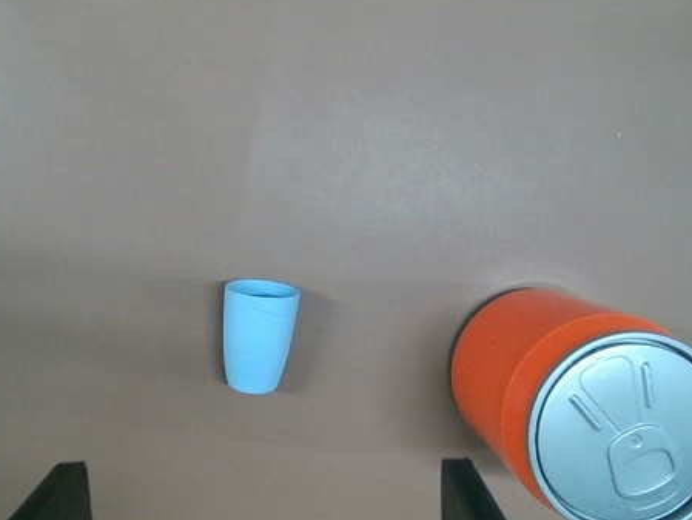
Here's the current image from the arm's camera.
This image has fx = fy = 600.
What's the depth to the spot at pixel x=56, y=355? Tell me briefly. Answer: Somewhere near 638 mm.
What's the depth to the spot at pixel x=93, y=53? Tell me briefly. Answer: Somewhere near 616 mm.
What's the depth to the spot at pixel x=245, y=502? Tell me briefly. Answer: Somewhere near 667 mm.
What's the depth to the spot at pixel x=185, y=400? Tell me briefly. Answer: Somewhere near 653 mm.
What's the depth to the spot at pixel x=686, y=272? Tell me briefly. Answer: Somewhere near 683 mm.
